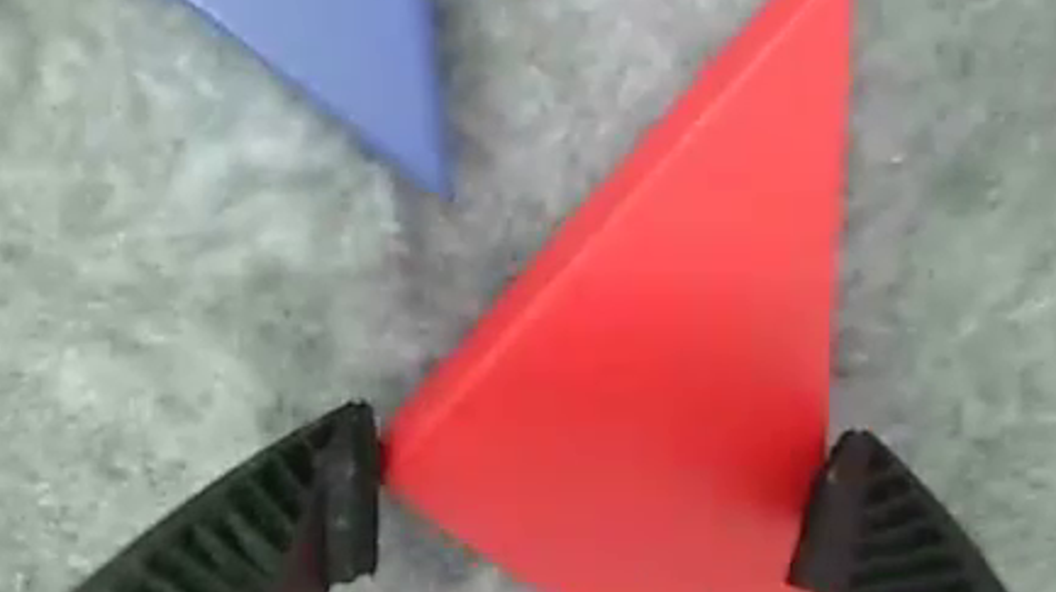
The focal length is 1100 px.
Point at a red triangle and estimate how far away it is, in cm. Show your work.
Location: (615, 439)
Edge pixels: (467, 338), (830, 359)
Apparent size = √((830 - 467)² + (359 - 338)²) = 364 px
Physical size ≈ 3.7 cm
Depth = focal length × physical size / apparent size = 1100 × 3.7 / 364 = 11.2 cm
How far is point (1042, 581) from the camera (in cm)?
13.3
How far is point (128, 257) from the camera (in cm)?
11.5
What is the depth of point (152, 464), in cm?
12.3
